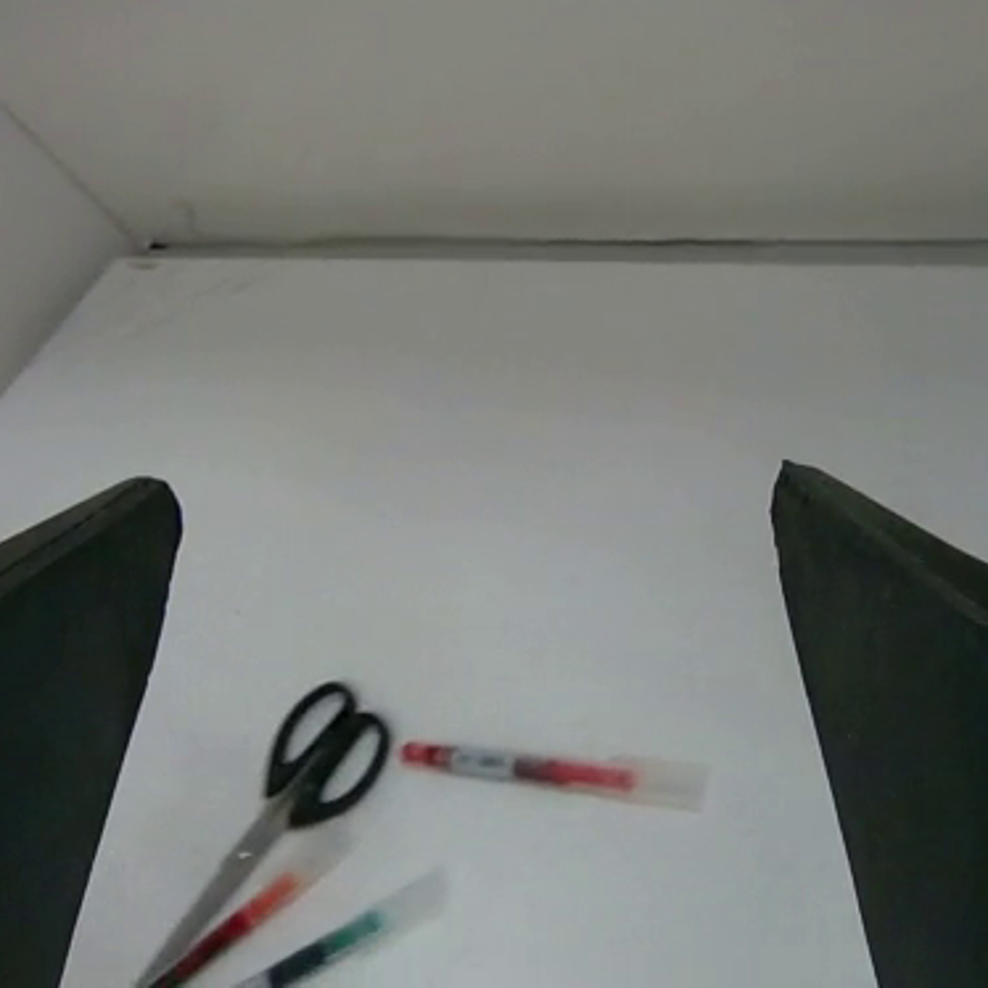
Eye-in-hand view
Operator: Which half, top or bottom, does the scissors occupy after the frame is given a three-quarter turn anticlockwise?
Robot: top
Operator: With the camera held level facing south, which way from centre lies the scissors, west or east?
Robot: east
